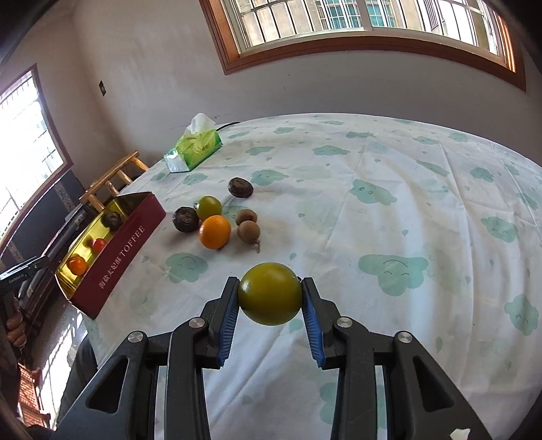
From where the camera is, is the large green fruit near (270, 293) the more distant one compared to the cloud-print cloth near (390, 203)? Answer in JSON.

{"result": false}

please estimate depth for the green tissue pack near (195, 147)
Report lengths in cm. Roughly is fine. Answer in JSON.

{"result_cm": 45}

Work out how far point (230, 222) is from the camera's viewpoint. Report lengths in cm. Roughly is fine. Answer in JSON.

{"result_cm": 27}

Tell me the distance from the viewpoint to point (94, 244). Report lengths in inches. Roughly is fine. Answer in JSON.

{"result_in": 12}

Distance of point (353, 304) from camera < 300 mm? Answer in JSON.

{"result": true}

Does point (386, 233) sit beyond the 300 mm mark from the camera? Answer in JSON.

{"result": false}

